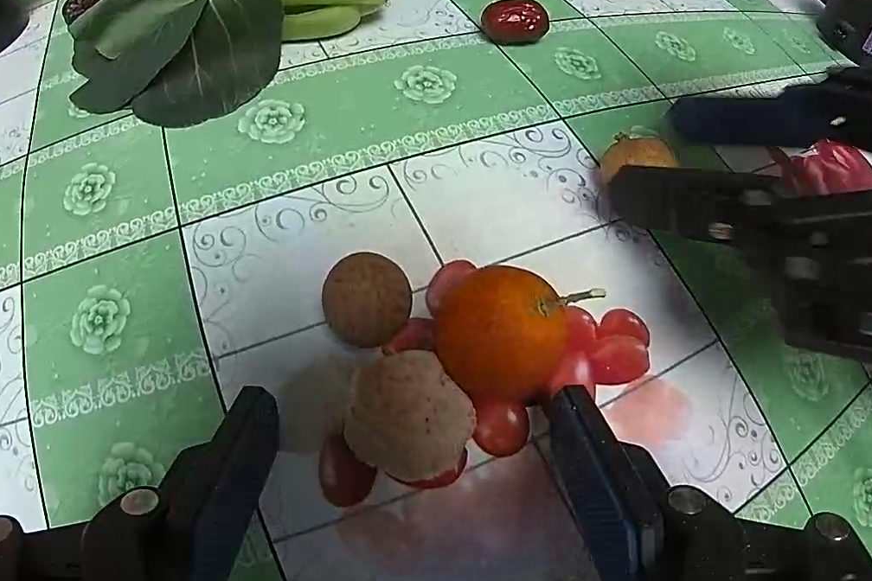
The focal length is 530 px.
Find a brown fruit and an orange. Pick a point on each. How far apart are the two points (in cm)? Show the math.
Brown fruit: at (363, 288), depth ≈ 12.2 cm
Orange: at (498, 328), depth ≈ 10.8 cm
Difference across the image ≈ 3.0 cm
Depth difference = 12.2 − 10.8 = 1.4 cm
Distance = √(difference across the image² + depth difference²) = √(3.0² + 1.4²) = 3.3 cm
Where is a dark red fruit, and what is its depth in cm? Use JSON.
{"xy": [513, 19], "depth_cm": 19.7}
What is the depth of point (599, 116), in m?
0.189
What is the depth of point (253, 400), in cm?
10.8
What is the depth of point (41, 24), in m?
0.218
